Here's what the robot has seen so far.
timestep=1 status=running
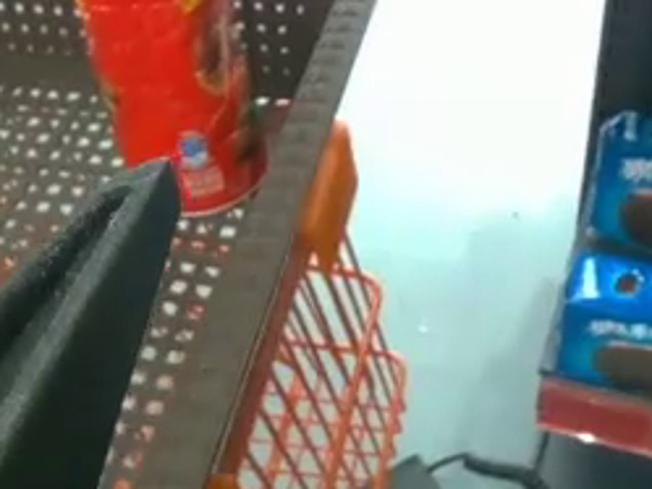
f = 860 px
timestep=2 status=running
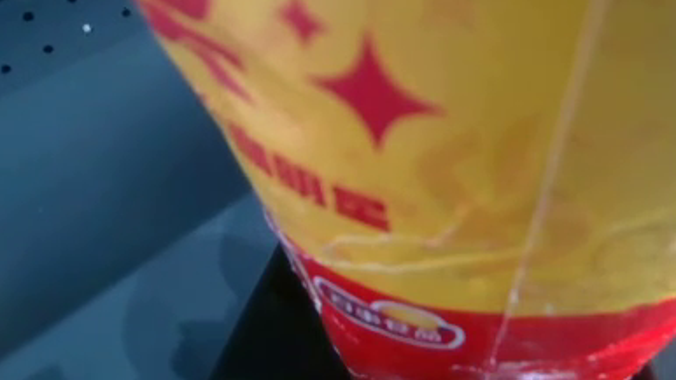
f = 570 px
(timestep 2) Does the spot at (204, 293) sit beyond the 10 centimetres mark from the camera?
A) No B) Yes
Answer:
B)
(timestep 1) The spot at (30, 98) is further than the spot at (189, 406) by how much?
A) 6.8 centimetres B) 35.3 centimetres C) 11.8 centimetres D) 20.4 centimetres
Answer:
D)
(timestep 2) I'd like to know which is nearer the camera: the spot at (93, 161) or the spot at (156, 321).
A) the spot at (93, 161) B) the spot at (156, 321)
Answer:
B)
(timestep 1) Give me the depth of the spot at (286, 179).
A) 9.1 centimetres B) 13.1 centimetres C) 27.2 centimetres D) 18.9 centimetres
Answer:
C)
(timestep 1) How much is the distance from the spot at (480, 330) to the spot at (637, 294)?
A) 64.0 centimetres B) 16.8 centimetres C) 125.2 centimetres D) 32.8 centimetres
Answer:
A)
